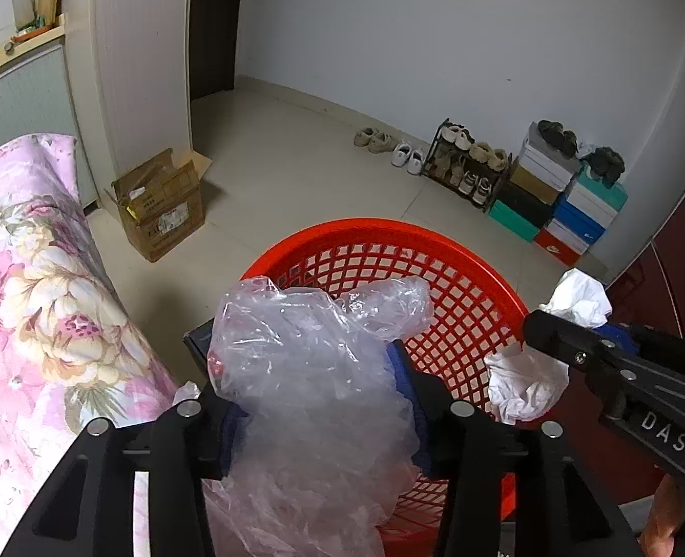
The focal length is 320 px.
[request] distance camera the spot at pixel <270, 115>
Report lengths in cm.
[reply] 168.4 cm or so.
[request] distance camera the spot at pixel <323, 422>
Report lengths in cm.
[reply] 8.9 cm or so.
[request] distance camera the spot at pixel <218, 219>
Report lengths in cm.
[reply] 108.8 cm or so.
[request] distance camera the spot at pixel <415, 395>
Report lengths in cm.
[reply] 8.7 cm or so.
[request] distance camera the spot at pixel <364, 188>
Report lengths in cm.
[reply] 137.6 cm or so.
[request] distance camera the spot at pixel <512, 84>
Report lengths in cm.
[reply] 119.3 cm or so.
